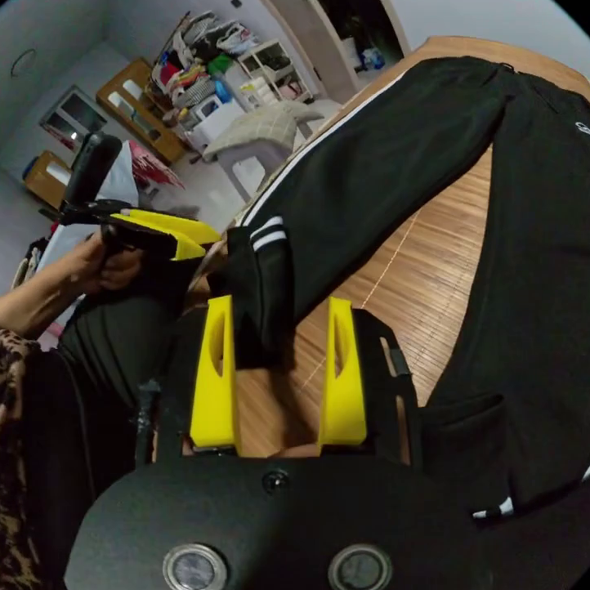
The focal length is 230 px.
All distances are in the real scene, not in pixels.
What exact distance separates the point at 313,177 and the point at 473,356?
0.336 metres

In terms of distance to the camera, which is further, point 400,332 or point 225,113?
point 225,113

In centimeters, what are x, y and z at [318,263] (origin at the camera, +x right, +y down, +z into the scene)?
(3.0, -4.0, 28.7)

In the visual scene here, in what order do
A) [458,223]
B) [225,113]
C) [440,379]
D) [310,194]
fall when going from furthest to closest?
1. [225,113]
2. [310,194]
3. [458,223]
4. [440,379]

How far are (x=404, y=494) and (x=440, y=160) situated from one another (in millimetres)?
374

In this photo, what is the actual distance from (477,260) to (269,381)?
0.921 ft

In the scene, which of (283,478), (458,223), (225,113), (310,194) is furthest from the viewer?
(225,113)

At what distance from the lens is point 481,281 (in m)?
0.190

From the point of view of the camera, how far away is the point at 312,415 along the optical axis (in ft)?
0.736

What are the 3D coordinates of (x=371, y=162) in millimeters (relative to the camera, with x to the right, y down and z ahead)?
(124, -213, 324)

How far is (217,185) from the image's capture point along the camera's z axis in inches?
94.97

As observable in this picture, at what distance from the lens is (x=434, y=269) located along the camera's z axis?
0.744ft

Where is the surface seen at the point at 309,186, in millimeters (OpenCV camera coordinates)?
(25, -176, 350)

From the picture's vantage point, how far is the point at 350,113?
411 millimetres

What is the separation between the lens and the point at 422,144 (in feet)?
0.932

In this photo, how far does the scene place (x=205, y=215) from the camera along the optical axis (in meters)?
2.170

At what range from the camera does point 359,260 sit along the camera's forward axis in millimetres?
273

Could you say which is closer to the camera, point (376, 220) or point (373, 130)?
point (376, 220)

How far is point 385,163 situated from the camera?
12.16 inches

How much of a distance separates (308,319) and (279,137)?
33.02 inches

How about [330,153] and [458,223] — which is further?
[330,153]

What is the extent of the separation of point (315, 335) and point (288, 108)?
3.672ft

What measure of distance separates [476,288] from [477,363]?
7.8 centimetres
